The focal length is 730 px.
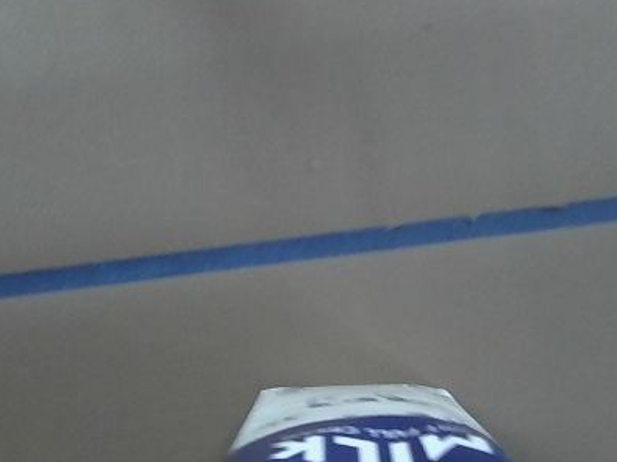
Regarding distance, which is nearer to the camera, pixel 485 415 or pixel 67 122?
pixel 485 415

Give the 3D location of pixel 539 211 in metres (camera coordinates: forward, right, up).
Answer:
(0.283, 0.090, 0.008)

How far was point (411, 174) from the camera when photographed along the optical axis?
288 mm

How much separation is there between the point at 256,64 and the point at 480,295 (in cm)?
12.8

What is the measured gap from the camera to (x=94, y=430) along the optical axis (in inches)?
11.37

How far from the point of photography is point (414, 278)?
28.4 centimetres

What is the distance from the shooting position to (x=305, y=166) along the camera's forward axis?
0.292 metres

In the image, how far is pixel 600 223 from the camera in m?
0.281

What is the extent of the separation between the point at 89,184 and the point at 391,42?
133mm

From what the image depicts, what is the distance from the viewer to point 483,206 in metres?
0.285

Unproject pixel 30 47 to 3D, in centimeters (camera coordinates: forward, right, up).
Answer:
(30.4, -11.3, 7.4)

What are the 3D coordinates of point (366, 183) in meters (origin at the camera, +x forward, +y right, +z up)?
(0.289, 0.023, 0.019)

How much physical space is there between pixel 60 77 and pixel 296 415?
0.560 ft

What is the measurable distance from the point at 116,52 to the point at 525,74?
0.163m

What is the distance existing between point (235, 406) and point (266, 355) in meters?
0.024

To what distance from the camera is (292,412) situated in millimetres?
235

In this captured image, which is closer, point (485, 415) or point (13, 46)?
point (485, 415)

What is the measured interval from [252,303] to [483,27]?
0.142m

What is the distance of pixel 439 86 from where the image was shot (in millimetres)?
290

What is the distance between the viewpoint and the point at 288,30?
297 millimetres
